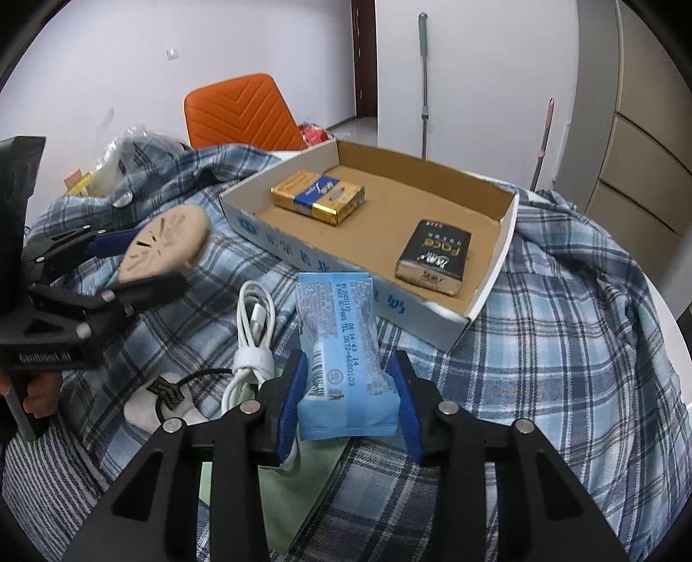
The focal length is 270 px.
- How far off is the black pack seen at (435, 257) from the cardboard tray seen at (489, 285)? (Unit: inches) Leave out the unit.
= 2.1
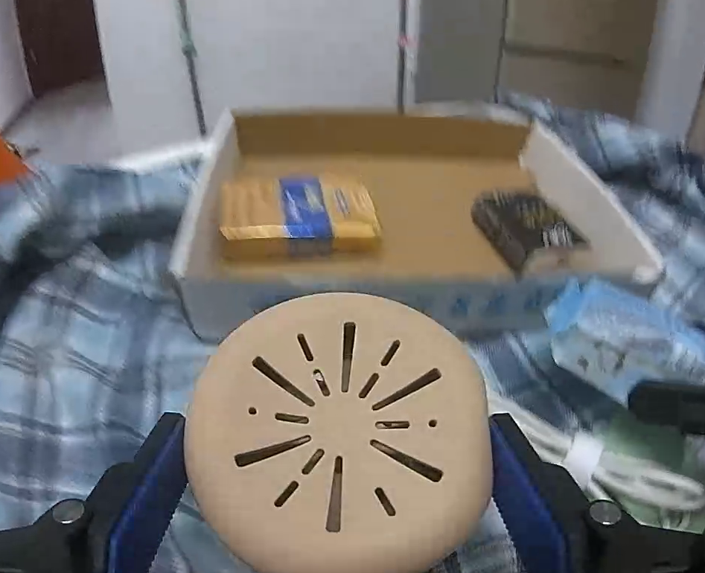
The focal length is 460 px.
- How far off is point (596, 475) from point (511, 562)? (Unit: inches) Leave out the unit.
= 1.7
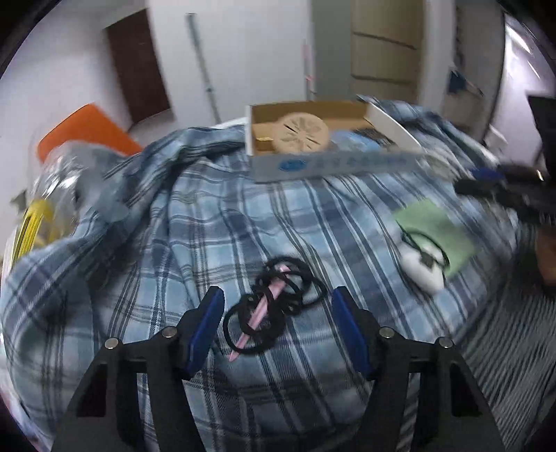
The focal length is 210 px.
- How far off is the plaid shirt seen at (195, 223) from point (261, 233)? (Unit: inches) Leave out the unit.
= 3.0
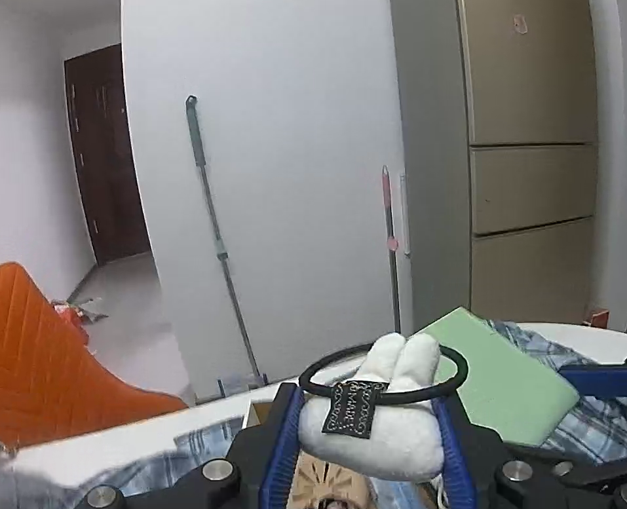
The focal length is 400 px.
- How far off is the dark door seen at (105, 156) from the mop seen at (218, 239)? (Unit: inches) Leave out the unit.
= 117.0
